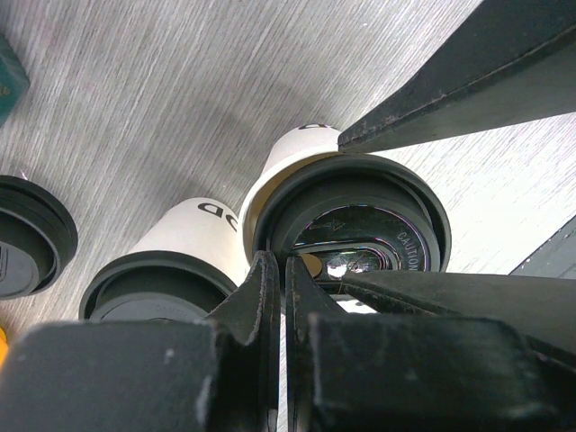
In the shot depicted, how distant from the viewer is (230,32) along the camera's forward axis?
0.223m

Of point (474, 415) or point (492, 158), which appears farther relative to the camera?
point (492, 158)

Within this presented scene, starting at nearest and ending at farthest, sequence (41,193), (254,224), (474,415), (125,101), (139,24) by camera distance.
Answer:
(474,415)
(254,224)
(139,24)
(125,101)
(41,193)

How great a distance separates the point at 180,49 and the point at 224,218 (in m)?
0.114

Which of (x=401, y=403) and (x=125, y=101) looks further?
(x=125, y=101)

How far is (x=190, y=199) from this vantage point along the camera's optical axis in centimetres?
26.8

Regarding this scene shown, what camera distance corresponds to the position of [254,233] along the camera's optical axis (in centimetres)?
16.0

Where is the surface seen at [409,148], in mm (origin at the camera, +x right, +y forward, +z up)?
(89, 260, 52)

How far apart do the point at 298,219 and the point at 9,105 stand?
195 mm

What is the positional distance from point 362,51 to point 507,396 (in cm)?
23.7

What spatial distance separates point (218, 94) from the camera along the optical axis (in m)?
0.239

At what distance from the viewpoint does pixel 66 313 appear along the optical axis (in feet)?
1.043

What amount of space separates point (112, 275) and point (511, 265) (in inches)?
12.43

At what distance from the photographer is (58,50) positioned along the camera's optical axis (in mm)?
224

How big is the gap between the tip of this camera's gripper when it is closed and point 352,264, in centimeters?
3.0

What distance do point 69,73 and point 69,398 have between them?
26.1 centimetres

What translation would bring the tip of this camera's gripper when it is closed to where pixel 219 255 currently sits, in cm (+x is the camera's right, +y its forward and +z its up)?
(-3.5, 4.7, -0.2)

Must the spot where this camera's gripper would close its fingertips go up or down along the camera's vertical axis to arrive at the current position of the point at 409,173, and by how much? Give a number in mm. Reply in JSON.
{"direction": "up", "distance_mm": 36}

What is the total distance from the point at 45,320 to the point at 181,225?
212 mm

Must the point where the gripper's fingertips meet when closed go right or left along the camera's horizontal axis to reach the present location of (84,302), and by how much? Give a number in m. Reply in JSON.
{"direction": "left", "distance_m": 0.099}

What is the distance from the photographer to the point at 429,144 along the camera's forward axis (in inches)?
10.23

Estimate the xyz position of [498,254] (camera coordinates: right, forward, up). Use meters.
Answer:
(0.182, 0.305, -0.032)

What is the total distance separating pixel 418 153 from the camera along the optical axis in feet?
0.859

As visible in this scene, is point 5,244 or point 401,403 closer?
point 401,403

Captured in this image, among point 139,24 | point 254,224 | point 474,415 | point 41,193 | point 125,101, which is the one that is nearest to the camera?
point 474,415

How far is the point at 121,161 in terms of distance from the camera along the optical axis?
0.258 metres

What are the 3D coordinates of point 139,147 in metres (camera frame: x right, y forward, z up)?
(-0.108, 0.253, 0.051)
